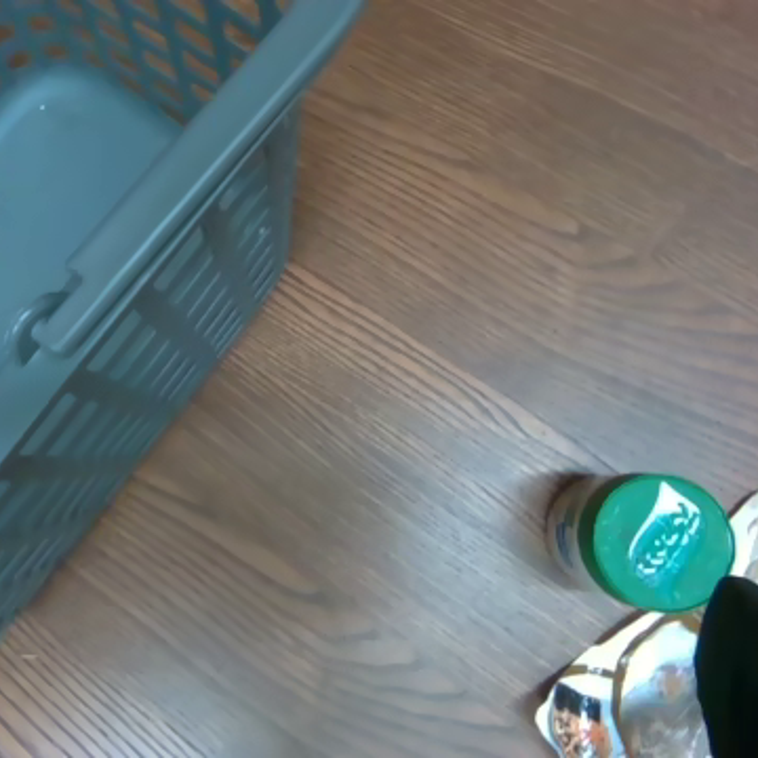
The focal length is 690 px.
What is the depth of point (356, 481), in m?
0.426
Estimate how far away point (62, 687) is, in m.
0.421
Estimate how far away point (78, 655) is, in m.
0.423
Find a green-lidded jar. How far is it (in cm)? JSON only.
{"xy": [636, 527], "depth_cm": 32.3}
